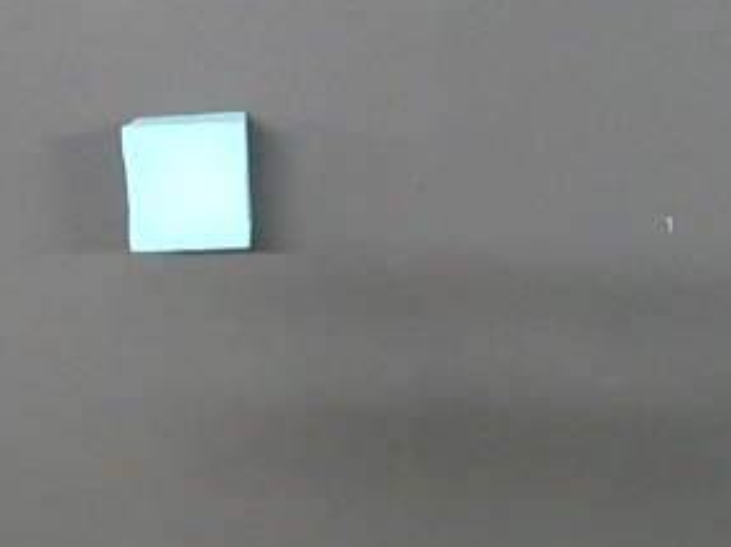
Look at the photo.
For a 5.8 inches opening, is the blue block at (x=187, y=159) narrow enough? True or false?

True

